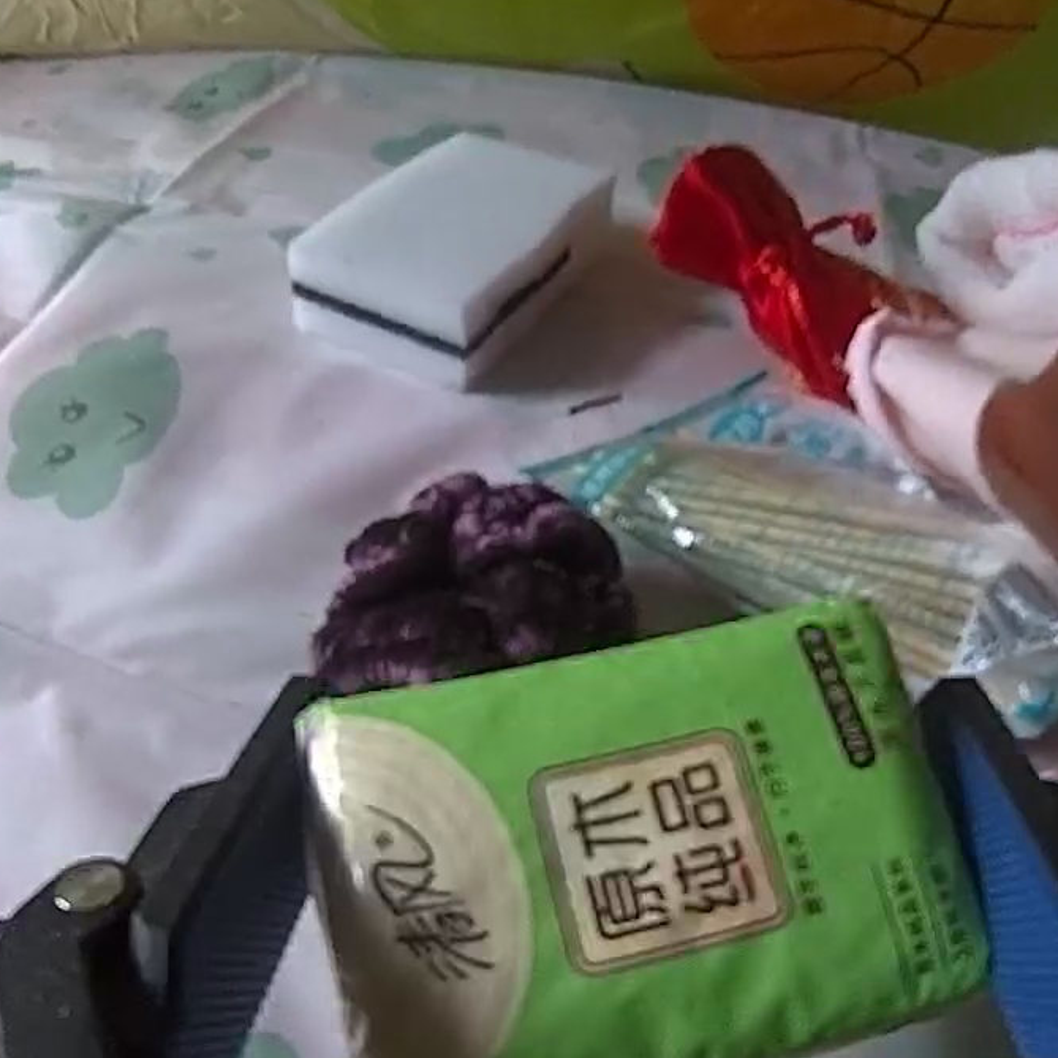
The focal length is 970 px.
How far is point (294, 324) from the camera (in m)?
0.252
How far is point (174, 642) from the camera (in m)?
0.172
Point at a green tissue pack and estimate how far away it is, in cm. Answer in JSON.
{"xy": [646, 867], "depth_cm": 9.1}
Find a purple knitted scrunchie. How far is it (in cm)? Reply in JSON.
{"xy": [472, 582], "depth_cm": 15.9}
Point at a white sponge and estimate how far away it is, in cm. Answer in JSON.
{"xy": [456, 266], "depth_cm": 23.8}
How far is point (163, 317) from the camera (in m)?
0.248
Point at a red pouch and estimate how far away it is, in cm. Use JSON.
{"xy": [772, 266], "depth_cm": 22.4}
